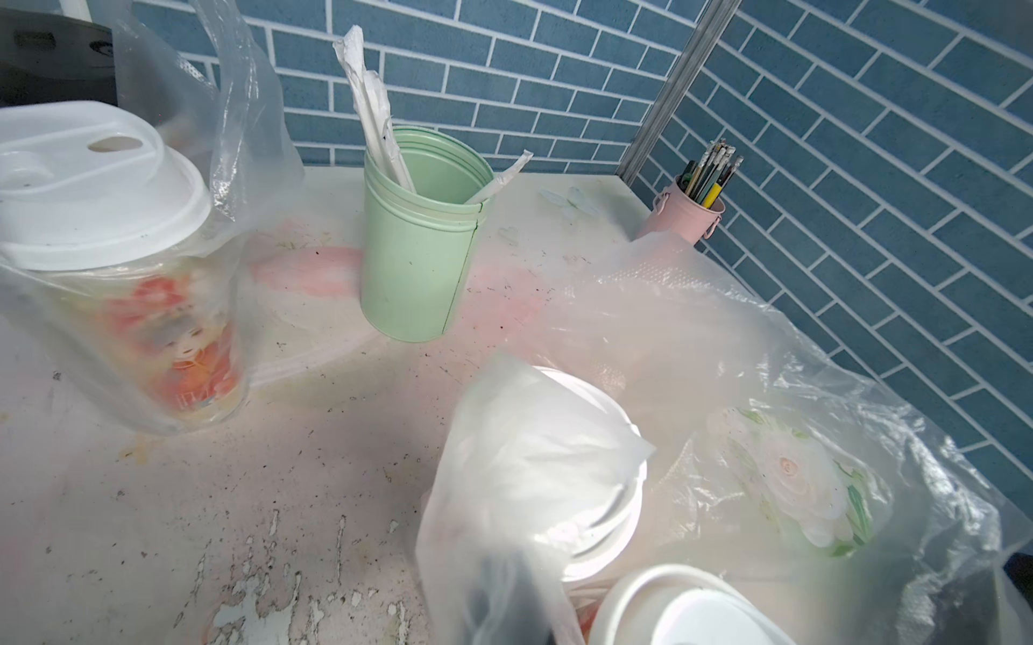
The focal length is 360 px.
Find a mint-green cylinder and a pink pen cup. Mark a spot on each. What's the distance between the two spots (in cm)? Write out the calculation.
Mint-green cylinder: pixel (421, 229), depth ≈ 29.0 cm
Pink pen cup: pixel (679, 216), depth ≈ 58.2 cm
Difference across the image ≈ 36.6 cm
Depth difference = 58.2 - 29.0 = 29.2 cm
Total distance = √(difference across the image² + depth difference²) = √(36.6² + 29.2²) = 46.8 cm
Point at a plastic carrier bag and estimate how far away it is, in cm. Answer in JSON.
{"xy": [138, 325], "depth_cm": 17.7}
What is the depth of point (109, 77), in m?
0.186
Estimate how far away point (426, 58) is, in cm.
48.9
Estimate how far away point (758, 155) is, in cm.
65.8
